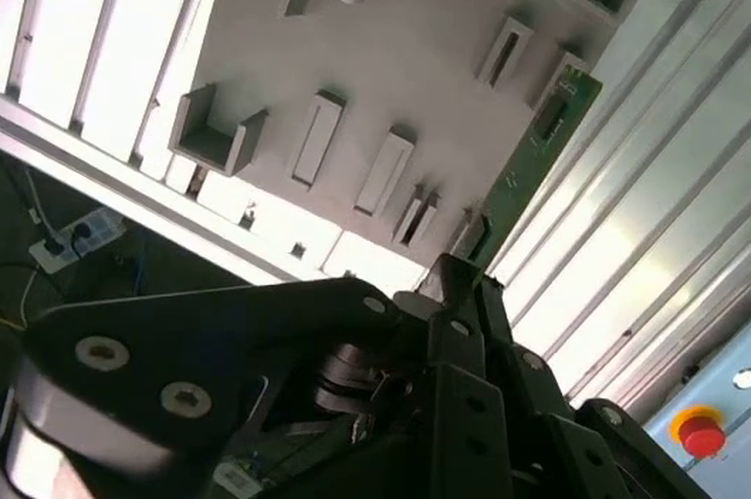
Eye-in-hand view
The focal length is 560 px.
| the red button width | 3 centimetres. |
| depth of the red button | 39 centimetres. |
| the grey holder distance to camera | 33 centimetres. |
